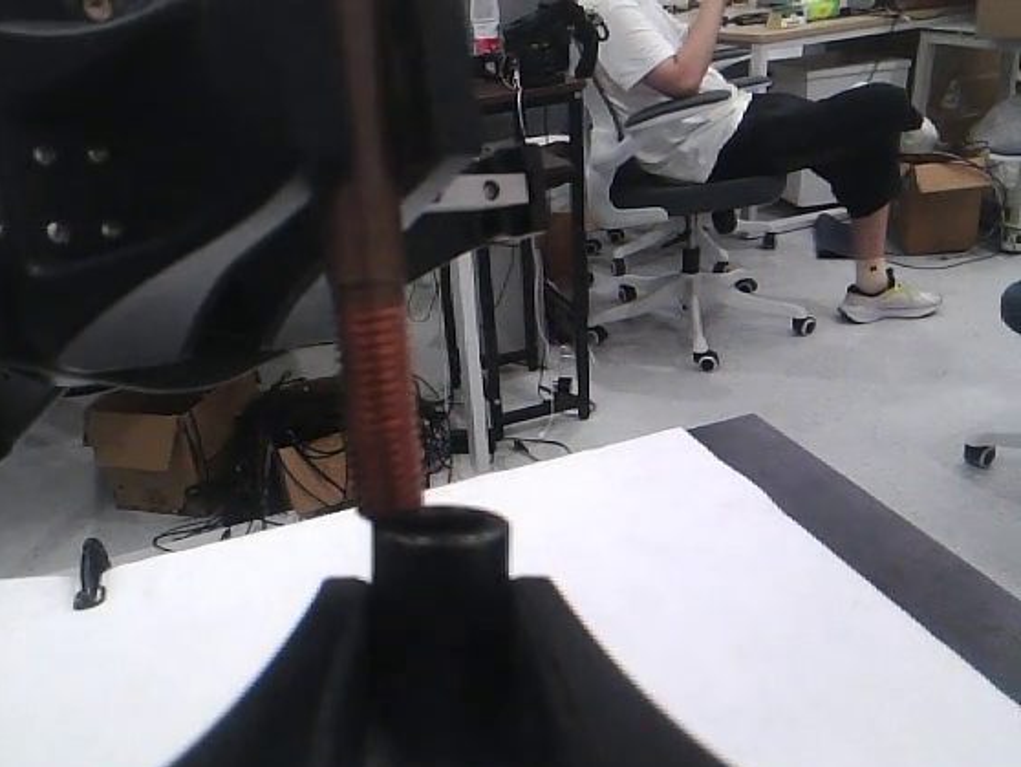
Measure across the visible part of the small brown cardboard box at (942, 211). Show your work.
Real size ~ 28.7 cm
Opposite edges: (942, 160), (942, 251)
Size in pixels = 251 - 160 = 91 px
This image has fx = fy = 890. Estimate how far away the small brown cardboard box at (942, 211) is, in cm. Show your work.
Depth = focal length * real size / size in pixels = 890 * 28.7 / 91 = 280.7 cm
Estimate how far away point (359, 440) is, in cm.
10.6
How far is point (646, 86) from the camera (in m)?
2.25
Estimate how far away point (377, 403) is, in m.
0.10
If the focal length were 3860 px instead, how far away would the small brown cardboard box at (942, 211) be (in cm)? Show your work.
Depth = focal length * real size / size in pixels = 3860 * 28.7 / 91 = 1217.4 cm
